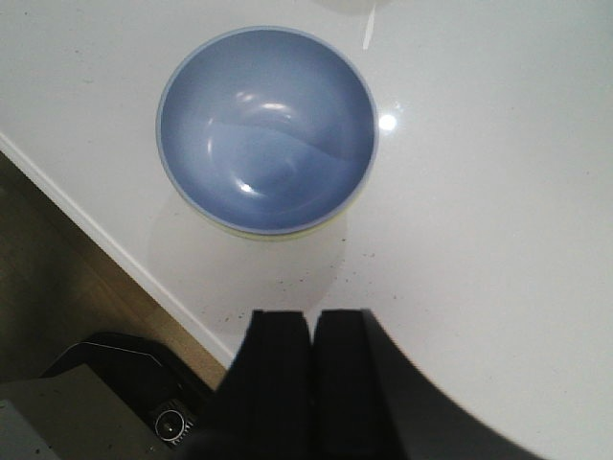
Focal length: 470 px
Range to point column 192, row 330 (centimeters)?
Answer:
31.9 centimeters.
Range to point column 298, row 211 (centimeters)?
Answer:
31.8 centimeters.
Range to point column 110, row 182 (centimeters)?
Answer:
35.1 centimeters.
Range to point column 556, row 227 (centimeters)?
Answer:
34.5 centimeters.
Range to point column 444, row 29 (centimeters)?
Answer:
40.2 centimeters.
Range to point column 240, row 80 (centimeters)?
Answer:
32.2 centimeters.
